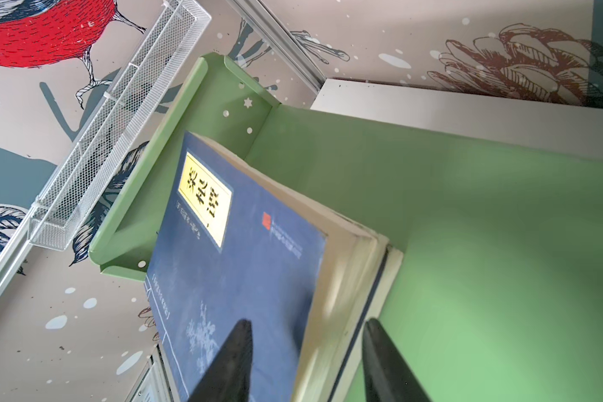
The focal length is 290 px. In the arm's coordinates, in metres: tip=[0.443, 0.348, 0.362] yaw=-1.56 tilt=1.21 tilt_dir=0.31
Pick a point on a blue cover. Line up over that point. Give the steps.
Blue cover: at (245, 262)
Spot straight below the gripper: (391, 351)
Offset right in the image ≈ -0.050 m
Offset up in the image ≈ 0.037 m
Image right, in the arm's axes = (cos(yaw), sin(yaw)) = (cos(-1.56), sin(-1.56)) = (0.011, -1.000)
Image up, in the arm's axes = (-sin(yaw), cos(yaw)) = (1.000, 0.011)
Move = offset right · image right + offset up · image up = -0.050 · (0.011, -1.000) + 0.037 · (1.000, 0.011) = (0.036, 0.050) m
Goal = tip + move = (0.443, 0.348) + (0.036, 0.050) = (0.479, 0.398) m
Length of the move = √(0.036² + 0.050²) = 0.062 m
Lined up to begin with (within 0.02 m)? 0.062 ≥ 0.02, so no
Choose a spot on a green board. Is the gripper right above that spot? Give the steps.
Green board: at (518, 248)
Spot straight below the gripper: (391, 351)
Offset right in the image ≈ 0.065 m
Offset up in the image ≈ 0.030 m
Image right, in the arm's axes = (cos(yaw), sin(yaw)) = (cos(-1.56), sin(-1.56)) = (0.011, -1.000)
Image up, in the arm's axes = (-sin(yaw), cos(yaw)) = (1.000, 0.011)
Move = offset right · image right + offset up · image up = 0.065 · (0.011, -1.000) + 0.030 · (1.000, 0.011) = (0.031, -0.065) m
Goal = tip + move = (0.443, 0.348) + (0.031, -0.065) = (0.474, 0.283) m
Length of the move = √(0.031² + (-0.065)²) = 0.072 m
Lined up (within 0.02 m)? 0.072 ≥ 0.02, so no
